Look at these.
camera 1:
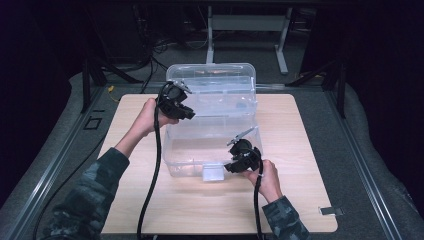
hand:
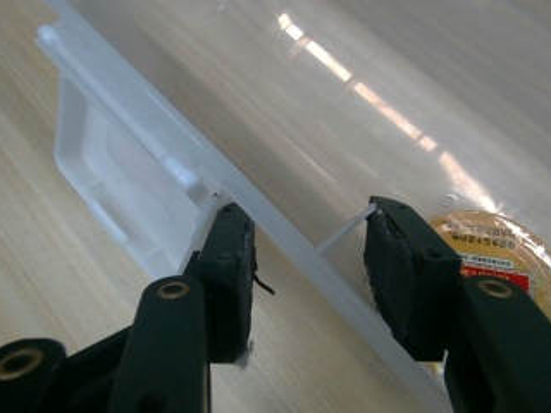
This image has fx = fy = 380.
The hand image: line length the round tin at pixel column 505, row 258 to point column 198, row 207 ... 11.3 cm
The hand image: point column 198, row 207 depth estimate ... 7.2 cm
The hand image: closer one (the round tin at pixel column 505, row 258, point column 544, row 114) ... the round tin at pixel column 505, row 258
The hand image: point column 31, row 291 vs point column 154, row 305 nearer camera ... point column 154, row 305
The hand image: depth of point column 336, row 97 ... 19.3 cm
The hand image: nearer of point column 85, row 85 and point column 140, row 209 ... point column 85, row 85
